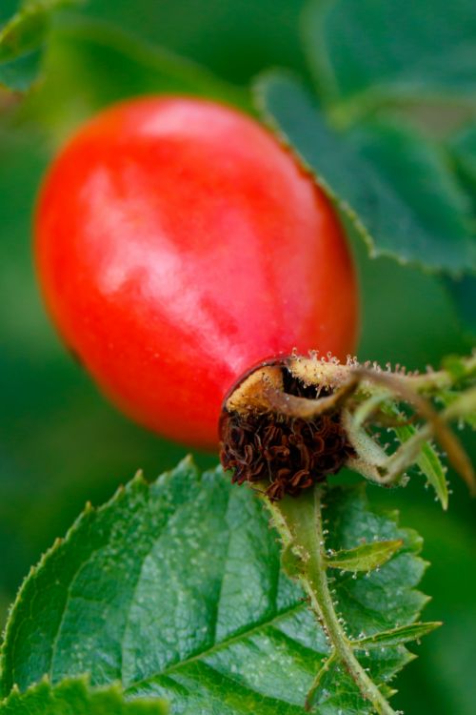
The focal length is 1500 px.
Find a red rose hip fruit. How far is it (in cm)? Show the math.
Position in the image: (187, 257)
Edge pixels: (101, 114), (252, 363)
Apparent size = √((252 - 101)² + (363 - 114)²) = 291 px
Real size ≈ 1.5 cm
Distance = focal length · real size / apparent size = 1500 · 1.5 / 291 = 7.7 cm
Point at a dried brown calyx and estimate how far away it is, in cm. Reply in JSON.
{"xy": [283, 429], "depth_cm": 7.3}
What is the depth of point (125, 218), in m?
0.078
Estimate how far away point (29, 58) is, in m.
0.085
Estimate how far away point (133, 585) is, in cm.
7.6
